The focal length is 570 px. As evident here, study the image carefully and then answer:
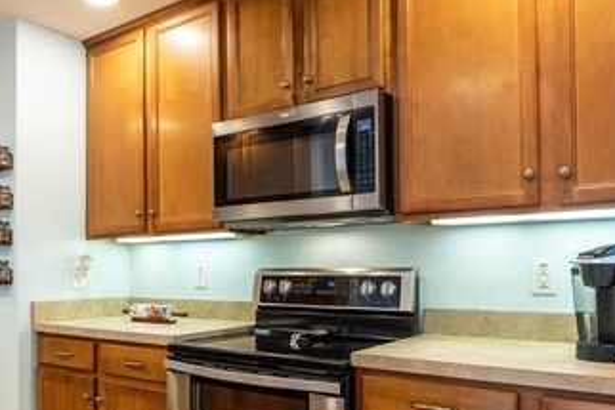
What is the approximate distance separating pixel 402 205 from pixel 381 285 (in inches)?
14.0

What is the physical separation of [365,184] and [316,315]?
64 cm

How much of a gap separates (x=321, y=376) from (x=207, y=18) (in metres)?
1.70

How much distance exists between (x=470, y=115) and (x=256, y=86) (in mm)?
895

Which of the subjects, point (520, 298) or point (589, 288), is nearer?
point (589, 288)

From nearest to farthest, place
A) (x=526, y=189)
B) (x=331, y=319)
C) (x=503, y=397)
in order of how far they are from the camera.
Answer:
(x=503, y=397)
(x=526, y=189)
(x=331, y=319)

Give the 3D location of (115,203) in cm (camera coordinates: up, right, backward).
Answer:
(1, -100, -285)

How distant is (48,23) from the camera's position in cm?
286

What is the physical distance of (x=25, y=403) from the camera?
259cm

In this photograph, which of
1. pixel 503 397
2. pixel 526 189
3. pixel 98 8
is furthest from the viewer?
pixel 98 8

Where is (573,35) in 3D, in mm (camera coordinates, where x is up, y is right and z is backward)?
(485, 765, -1832)

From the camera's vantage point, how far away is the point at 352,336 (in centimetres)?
220

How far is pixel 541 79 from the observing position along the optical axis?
73.7 inches

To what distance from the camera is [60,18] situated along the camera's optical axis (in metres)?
2.80

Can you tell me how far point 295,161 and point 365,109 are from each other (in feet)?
1.14

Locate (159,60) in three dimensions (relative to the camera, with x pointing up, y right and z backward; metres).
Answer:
(0.69, -0.73, -2.77)

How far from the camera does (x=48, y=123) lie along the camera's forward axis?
112 inches

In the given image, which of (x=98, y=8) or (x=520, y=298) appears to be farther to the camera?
(x=98, y=8)

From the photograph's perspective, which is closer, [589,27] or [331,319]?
[589,27]

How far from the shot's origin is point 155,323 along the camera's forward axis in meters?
2.67

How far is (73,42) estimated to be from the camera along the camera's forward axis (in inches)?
120

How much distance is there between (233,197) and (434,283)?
876mm

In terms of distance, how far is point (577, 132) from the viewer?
1.80m
